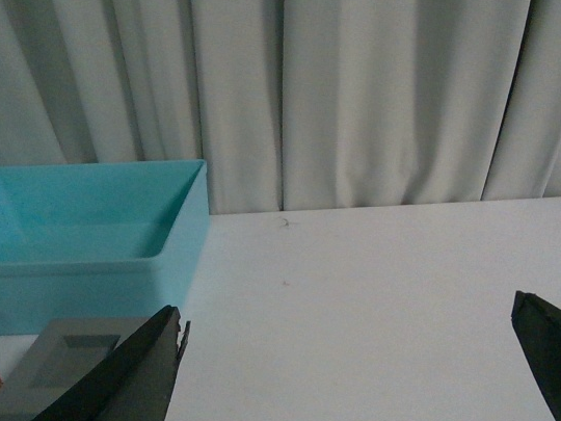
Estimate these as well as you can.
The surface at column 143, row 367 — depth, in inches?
3.2 inches
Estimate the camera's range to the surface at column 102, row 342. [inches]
14.0 inches
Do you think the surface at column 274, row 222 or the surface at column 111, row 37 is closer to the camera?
The surface at column 111, row 37
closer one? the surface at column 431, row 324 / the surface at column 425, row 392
The surface at column 425, row 392
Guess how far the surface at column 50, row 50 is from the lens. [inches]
21.4 inches
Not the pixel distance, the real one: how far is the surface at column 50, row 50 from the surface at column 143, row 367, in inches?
23.1 inches
